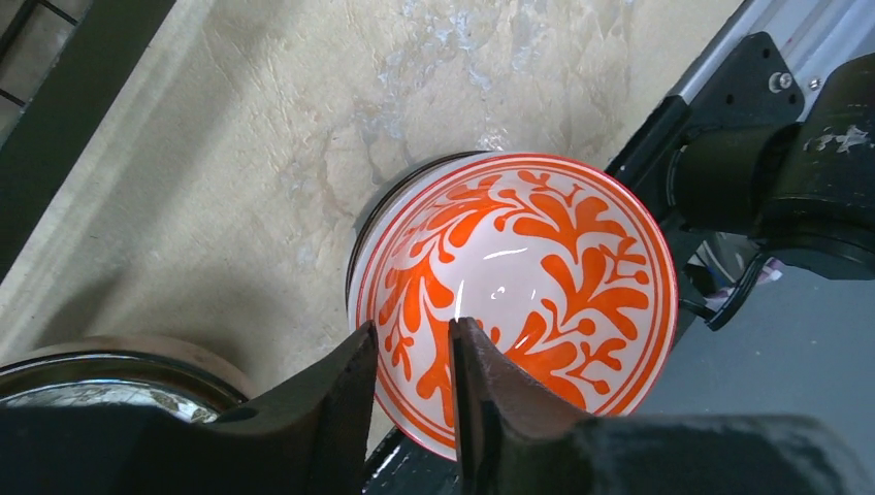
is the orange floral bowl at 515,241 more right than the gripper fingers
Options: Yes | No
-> Yes
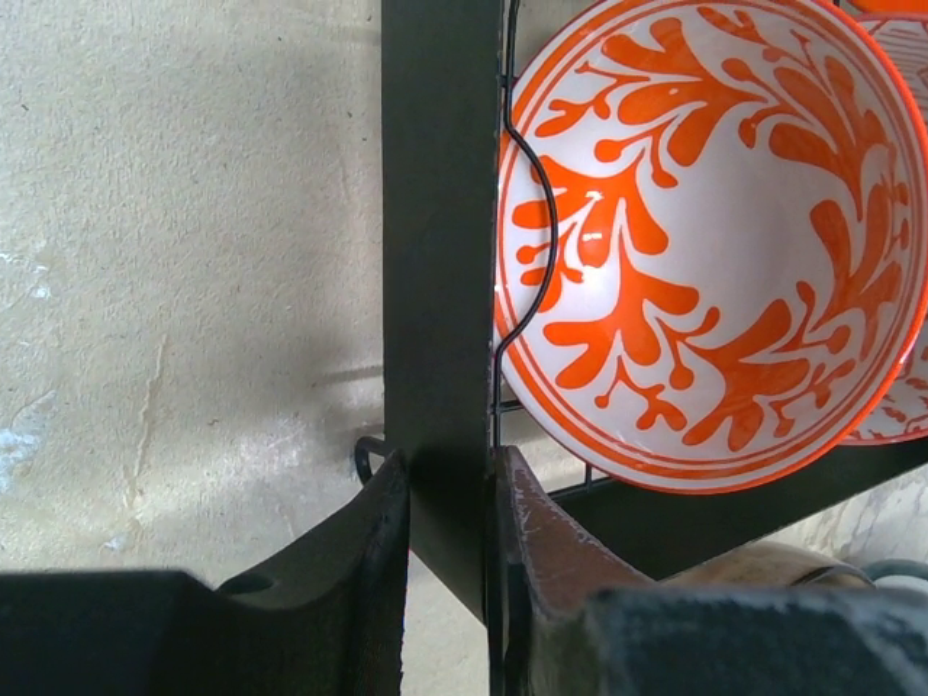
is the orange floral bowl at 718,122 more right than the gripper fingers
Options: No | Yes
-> Yes
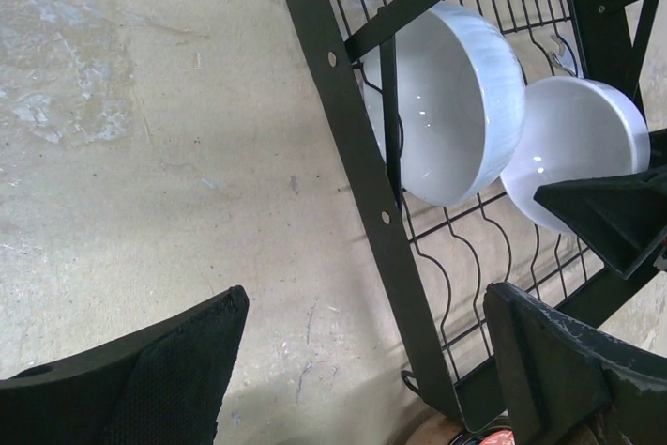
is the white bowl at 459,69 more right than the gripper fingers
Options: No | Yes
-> Yes
